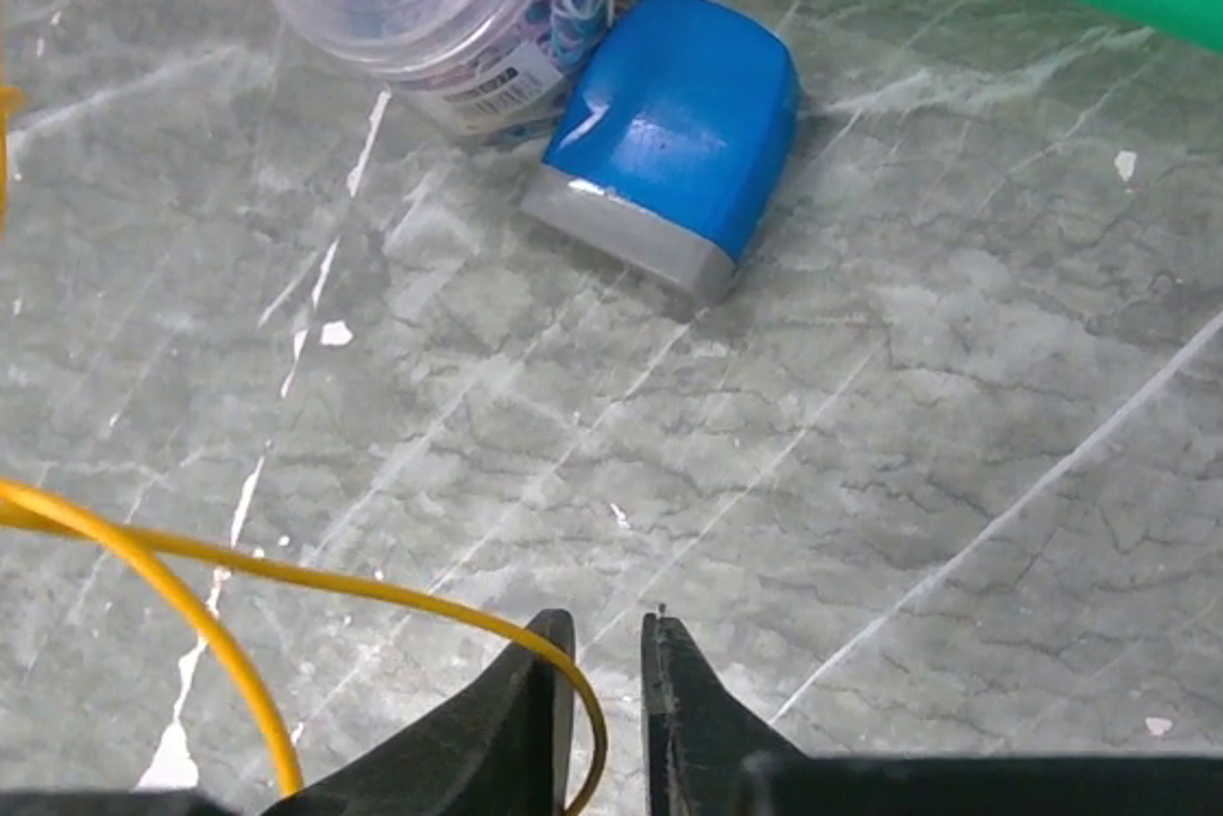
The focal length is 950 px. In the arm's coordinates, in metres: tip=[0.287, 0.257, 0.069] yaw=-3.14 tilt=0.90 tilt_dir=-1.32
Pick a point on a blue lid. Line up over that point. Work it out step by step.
Blue lid: at (676, 129)
Going straight down, the gripper lands at: (704, 601)
Offset right in the image ≈ 0.000 m
Offset up in the image ≈ 0.094 m
Image right, in the arm's axes = (cos(yaw), sin(yaw)) = (cos(-3.14), sin(-3.14)) = (-1.000, -0.002)
Image up, in the arm's axes = (-sin(yaw), cos(yaw)) = (0.002, -1.000)
Move = offset right × image right + offset up × image up = 0.000 × (-1.000, -0.002) + 0.094 × (0.002, -1.000) = (0.000, -0.094) m
New position = tip + move = (0.287, 0.257) + (0.000, -0.094) = (0.287, 0.163) m
Distance to move = √(0.000² + (-0.094)²) = 0.094 m
Already lined up (within 0.02 m)? 0.094 ≥ 0.02, so no
